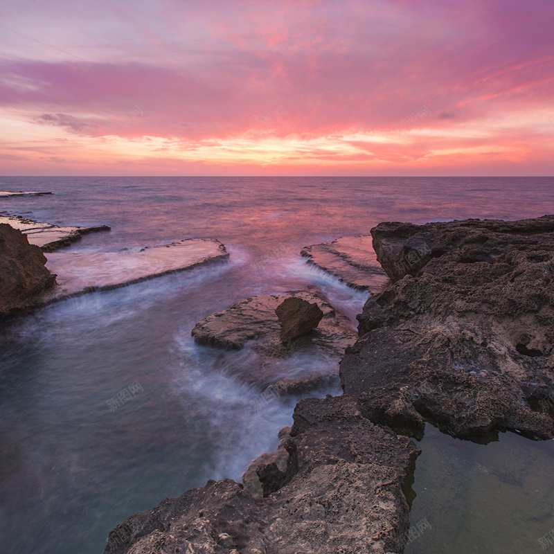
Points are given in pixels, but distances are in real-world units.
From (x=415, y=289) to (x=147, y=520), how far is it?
4977 millimetres

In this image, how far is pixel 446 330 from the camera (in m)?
4.82

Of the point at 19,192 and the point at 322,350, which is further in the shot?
the point at 19,192

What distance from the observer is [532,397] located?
12.8 feet

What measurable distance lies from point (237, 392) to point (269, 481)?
253 cm

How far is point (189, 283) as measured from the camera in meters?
11.1

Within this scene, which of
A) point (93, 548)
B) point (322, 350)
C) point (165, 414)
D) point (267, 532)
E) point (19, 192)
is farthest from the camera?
point (19, 192)

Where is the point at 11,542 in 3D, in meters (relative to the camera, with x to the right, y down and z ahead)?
(-2.83, 2.83, 3.54)

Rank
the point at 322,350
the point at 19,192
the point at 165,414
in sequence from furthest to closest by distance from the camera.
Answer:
the point at 19,192 > the point at 322,350 > the point at 165,414

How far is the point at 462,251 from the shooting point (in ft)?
21.7

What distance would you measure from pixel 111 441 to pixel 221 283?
273 inches

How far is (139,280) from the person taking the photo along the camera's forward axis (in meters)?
10.5

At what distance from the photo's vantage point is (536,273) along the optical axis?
469cm

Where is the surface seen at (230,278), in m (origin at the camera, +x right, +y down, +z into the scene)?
(-1.68, 0.06, 11.91)

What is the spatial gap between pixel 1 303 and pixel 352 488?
9038 millimetres

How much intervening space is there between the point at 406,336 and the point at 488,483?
221cm

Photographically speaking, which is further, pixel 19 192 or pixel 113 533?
pixel 19 192

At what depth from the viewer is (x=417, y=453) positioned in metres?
3.13

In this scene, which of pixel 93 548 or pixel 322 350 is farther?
pixel 322 350

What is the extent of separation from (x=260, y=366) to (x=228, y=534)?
405 centimetres

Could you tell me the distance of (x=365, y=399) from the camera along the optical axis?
13.1ft

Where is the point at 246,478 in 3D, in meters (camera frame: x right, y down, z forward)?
(-0.36, 2.41, 3.98)

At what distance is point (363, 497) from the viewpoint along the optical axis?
2.44 meters
